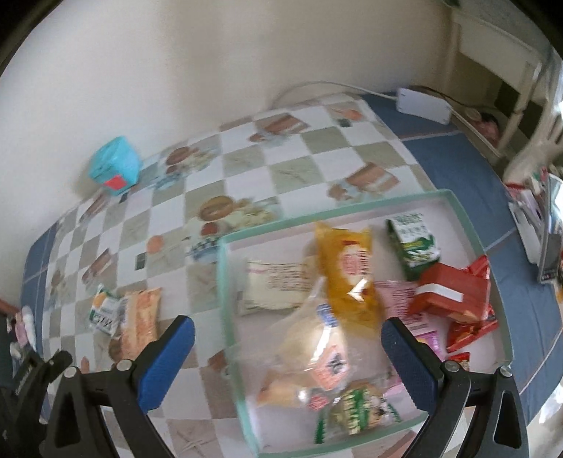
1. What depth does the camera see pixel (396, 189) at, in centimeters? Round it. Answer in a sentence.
It's roughly 27cm from the lens.
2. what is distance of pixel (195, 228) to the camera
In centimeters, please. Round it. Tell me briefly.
Close to 29cm.
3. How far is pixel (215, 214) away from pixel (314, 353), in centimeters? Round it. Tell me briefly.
Around 22cm.
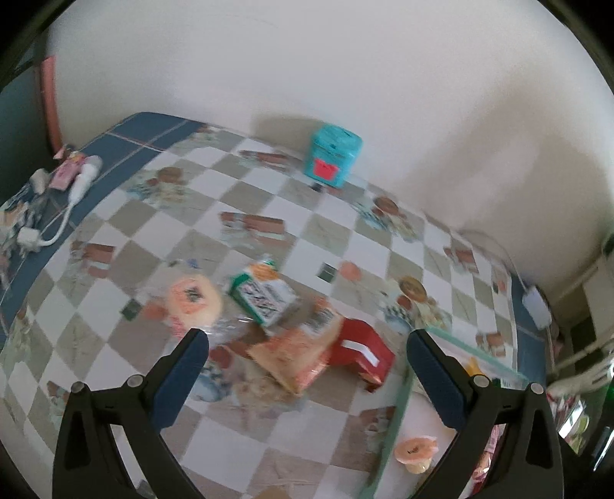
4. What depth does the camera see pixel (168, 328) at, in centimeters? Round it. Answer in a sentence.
It's roughly 21cm from the lens.
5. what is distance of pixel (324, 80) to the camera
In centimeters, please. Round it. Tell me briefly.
Close to 32cm.
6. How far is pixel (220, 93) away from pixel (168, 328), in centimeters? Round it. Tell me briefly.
Around 47cm.
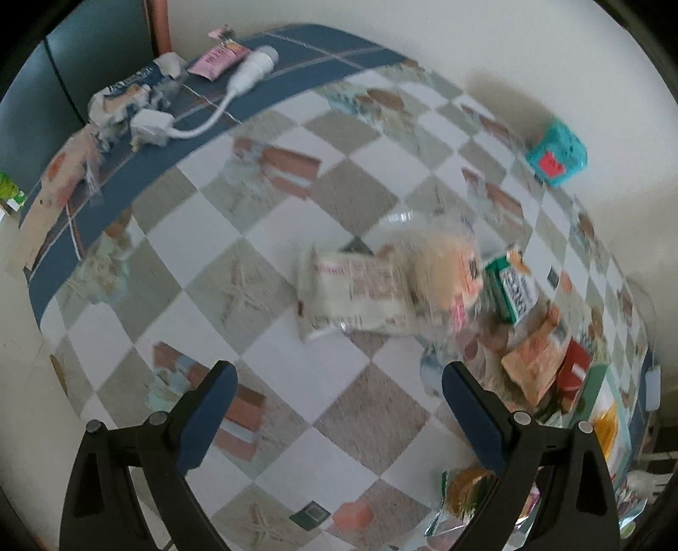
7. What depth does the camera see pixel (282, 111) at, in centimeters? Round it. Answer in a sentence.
It's roughly 23cm from the lens.
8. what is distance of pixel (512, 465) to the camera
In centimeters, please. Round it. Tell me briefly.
Close to 4cm.
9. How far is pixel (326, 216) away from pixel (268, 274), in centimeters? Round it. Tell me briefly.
Around 7cm.
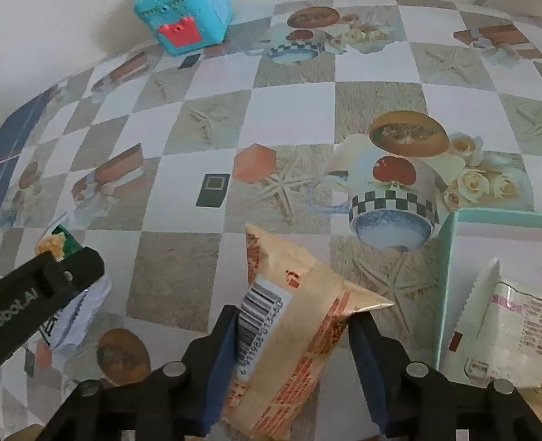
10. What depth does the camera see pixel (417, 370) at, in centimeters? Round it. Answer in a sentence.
It's roughly 7cm from the lens.
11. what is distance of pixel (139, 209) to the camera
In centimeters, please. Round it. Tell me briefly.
Close to 21cm.
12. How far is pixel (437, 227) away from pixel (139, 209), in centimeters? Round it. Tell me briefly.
Around 20cm.
